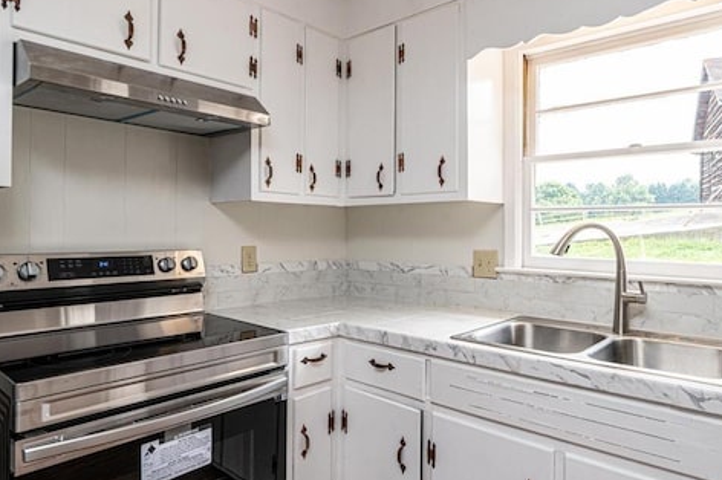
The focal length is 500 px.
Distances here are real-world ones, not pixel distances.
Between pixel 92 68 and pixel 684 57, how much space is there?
203cm

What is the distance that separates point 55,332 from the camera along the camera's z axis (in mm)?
1754

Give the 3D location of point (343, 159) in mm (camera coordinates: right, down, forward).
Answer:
(-79, -394, 2436)

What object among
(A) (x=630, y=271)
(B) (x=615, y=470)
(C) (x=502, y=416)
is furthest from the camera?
(A) (x=630, y=271)

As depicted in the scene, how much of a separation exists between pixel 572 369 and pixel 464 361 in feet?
1.15

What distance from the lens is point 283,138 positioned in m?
2.19

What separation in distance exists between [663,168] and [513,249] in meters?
0.67

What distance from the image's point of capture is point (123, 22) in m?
1.71

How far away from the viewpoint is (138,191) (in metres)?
2.05

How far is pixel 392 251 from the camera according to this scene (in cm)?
260

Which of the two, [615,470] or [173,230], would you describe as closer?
[615,470]

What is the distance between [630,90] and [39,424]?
2.20m

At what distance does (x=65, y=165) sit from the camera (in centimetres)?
187

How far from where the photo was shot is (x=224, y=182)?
2213mm

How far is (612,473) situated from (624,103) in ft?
4.54

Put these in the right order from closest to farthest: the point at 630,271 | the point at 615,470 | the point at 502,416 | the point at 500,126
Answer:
the point at 615,470 < the point at 502,416 < the point at 630,271 < the point at 500,126

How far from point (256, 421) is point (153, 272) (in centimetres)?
73

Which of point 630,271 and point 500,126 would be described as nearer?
point 630,271

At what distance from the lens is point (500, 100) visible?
2167 mm

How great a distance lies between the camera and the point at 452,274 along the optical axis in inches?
92.3

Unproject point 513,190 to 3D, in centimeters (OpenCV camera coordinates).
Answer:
(68, -22, 218)

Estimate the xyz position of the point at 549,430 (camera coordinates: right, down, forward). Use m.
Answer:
(0.53, 0.53, 1.36)

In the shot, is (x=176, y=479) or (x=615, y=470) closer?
(x=615, y=470)
